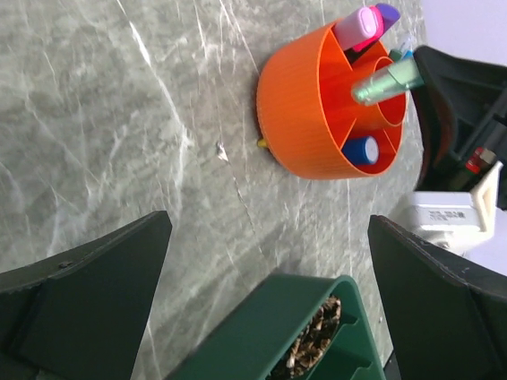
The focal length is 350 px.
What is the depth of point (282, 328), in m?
0.274
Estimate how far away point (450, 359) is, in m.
0.078
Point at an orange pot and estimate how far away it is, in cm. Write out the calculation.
Position in the image: (307, 112)
Opposite edges: (331, 23), (331, 178)
Size in the image = 178 - 23 = 155 px
Real size ~ 13.7 cm
Depth = focal length * real size / size in the image = 350 * 13.7 / 155 = 30.9 cm
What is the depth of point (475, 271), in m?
0.086
